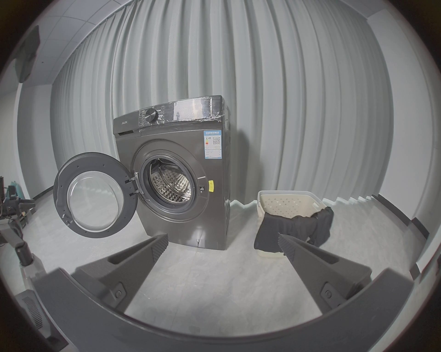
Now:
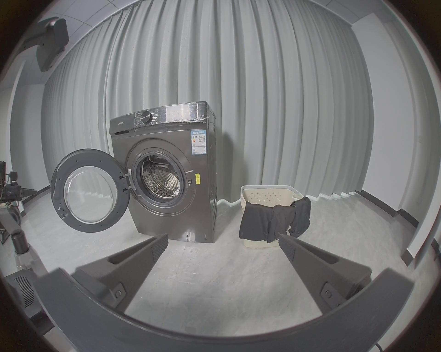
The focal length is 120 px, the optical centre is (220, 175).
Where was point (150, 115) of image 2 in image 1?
[156, 113]
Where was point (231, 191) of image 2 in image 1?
[246, 192]
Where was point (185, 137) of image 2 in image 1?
[197, 138]
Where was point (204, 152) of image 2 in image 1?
[219, 156]
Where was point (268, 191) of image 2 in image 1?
[287, 197]
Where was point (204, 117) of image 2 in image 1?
[220, 114]
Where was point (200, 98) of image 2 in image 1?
[213, 93]
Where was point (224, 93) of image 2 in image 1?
[238, 87]
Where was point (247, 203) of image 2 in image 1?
[266, 213]
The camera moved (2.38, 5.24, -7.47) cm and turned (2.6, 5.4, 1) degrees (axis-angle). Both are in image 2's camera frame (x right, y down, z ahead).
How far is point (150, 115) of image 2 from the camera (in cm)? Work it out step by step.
Same point in image 1: (156, 113)
Lens distortion: too large to triangulate
Depth ≈ 47.9 cm
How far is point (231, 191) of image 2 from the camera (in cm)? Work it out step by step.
Same point in image 1: (246, 192)
Lens distortion: small
With the camera's turn undone = (246, 192) rotated by (-2.6, -5.4, -1) degrees = (235, 197)
Disparity in y = 197 − 191 = 6 px, too small to triangulate
Depth ≈ 117.0 cm
